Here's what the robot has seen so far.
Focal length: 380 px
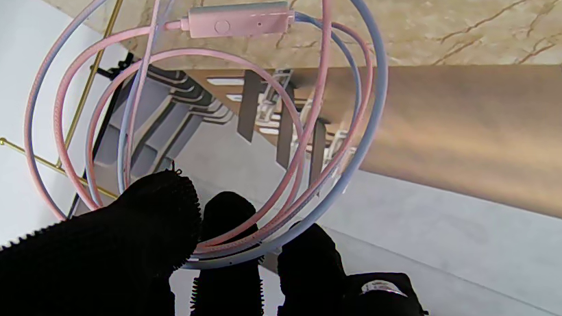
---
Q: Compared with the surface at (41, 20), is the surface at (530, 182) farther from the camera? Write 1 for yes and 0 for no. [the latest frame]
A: 0
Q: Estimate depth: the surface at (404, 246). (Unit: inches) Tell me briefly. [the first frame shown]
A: About 17.9 inches from the camera.
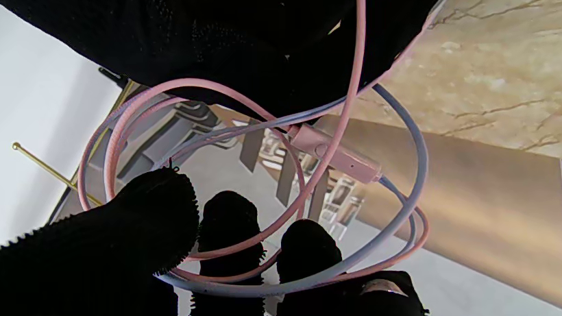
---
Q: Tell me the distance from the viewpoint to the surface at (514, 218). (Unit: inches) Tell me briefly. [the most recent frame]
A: 17.4 inches.
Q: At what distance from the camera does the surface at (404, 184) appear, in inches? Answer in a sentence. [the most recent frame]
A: That's 20.5 inches.
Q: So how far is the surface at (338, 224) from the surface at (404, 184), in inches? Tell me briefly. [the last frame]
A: Just about 3.9 inches.
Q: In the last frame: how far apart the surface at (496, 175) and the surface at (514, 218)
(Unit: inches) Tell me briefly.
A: ~2.1 inches
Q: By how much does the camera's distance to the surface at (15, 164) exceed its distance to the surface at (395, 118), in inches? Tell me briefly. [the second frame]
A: Looks like 32.4 inches.
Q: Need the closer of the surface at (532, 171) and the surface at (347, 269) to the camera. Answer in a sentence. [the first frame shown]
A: I'd say the surface at (532, 171).
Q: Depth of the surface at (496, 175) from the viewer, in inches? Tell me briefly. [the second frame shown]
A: 18.5 inches or so.
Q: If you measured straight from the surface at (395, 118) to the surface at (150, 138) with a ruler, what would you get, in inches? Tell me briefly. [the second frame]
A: approx 24.3 inches
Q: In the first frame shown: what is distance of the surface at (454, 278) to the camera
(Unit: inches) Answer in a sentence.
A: That's 16.4 inches.
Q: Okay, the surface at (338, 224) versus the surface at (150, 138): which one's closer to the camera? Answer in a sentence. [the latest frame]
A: That would be the surface at (338, 224).
